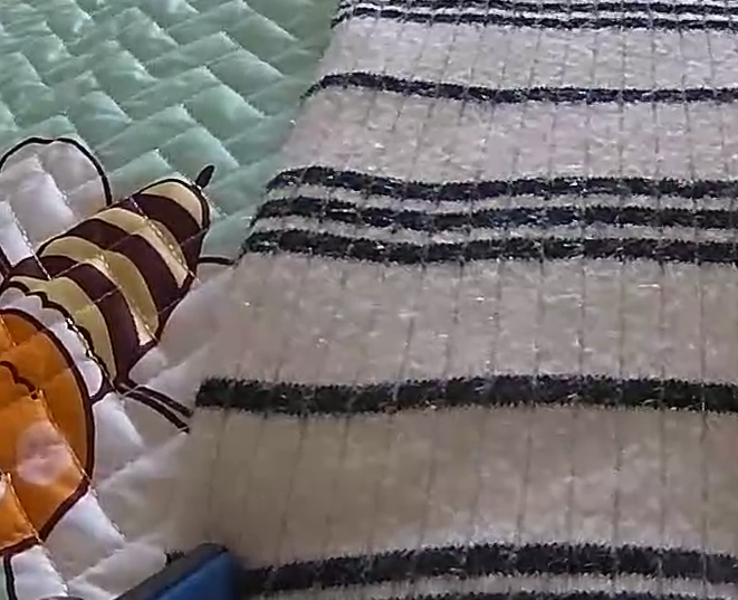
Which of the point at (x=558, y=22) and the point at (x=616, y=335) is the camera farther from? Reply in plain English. The point at (x=558, y=22), by depth.
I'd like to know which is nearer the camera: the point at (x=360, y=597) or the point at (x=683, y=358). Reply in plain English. I'd say the point at (x=360, y=597).
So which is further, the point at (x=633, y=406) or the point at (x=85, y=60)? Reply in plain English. That would be the point at (x=85, y=60).
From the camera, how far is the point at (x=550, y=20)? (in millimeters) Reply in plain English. 225 mm or so.
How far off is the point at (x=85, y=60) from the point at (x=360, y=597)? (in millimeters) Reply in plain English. I'd say 221 mm.
